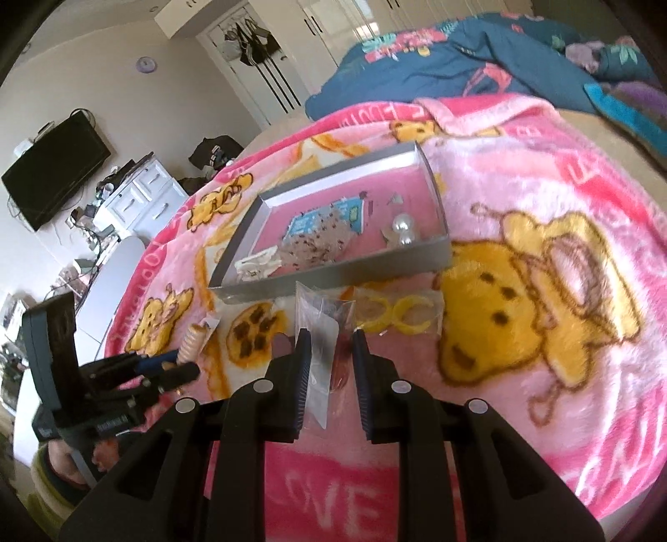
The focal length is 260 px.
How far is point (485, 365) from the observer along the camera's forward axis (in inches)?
6.02

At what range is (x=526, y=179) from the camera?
0.23m

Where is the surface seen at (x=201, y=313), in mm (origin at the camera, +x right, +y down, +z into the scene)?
(-206, 62, 365)

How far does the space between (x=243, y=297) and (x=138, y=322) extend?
0.36 metres

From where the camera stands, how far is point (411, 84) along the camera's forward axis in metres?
0.42

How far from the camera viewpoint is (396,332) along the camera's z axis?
0.21 metres

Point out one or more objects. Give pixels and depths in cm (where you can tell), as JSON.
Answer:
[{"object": "dark blue floral duvet", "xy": [480, 58]}, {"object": "shallow grey tray", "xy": [346, 271], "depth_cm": 25.2}, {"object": "speckled clear bag", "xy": [321, 246]}, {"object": "blue card", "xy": [309, 223]}, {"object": "clear plastic packet", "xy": [319, 334]}, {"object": "white packet", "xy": [259, 265], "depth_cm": 32.0}]

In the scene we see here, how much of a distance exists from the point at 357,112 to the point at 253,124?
124.12 inches

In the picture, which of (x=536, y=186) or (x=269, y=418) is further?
(x=536, y=186)

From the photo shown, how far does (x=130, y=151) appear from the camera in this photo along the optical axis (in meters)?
1.37

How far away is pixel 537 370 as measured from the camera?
12.9 cm

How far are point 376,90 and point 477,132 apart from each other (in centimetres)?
26.0

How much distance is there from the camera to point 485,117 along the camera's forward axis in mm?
334

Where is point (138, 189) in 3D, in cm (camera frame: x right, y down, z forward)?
(-117.8, -51.6, 116.7)

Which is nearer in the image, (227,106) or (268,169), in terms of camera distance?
(268,169)

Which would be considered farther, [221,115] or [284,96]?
[284,96]

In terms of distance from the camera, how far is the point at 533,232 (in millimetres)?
193

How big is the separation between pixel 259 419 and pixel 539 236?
268mm
